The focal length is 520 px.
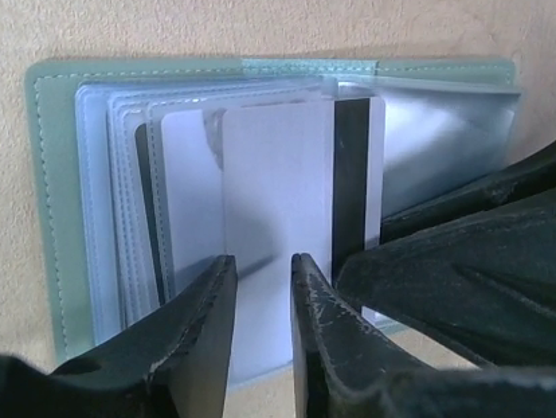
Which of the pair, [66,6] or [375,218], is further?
[375,218]

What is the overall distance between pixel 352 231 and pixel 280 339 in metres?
0.04

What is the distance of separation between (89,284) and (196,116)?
0.06m

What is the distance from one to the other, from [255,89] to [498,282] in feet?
0.29

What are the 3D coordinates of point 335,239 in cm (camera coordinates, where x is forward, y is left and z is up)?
(16.7, -1.8, -1.0)

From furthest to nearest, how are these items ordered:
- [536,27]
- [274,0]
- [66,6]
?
[536,27] > [274,0] > [66,6]

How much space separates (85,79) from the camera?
5.22 inches

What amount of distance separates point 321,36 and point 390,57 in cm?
2.7

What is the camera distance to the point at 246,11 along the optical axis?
14.8 cm

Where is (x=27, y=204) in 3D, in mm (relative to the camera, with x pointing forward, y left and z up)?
(141, 67, 1)

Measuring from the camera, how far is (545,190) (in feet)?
0.51

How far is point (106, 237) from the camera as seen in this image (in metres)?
0.14

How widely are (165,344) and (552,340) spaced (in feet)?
0.38

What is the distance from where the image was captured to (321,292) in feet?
0.36

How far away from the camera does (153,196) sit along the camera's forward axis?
5.45 inches

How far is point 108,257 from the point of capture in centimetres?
14.6

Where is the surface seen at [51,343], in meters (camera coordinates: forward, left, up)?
(0.155, 0.066, -0.039)

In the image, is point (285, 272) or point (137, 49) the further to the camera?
point (285, 272)

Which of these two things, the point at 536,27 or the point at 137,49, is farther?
the point at 536,27

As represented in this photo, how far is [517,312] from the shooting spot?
150mm

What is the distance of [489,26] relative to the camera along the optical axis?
0.18 meters

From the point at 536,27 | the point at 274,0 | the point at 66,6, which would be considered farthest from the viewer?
the point at 536,27

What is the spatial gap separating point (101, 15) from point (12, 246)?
6.6cm
